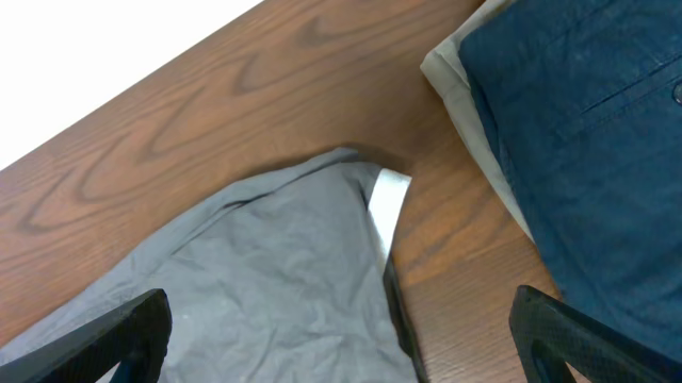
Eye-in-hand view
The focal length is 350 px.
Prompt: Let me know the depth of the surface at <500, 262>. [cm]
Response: 25.8 centimeters

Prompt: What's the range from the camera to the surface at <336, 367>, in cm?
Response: 27.7 centimeters

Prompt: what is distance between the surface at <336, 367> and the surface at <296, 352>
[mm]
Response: 36 millimeters

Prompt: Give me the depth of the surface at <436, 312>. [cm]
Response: 26.4 centimeters

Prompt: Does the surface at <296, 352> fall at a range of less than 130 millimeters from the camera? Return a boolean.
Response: False

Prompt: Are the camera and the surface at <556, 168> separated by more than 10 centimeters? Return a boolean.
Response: True

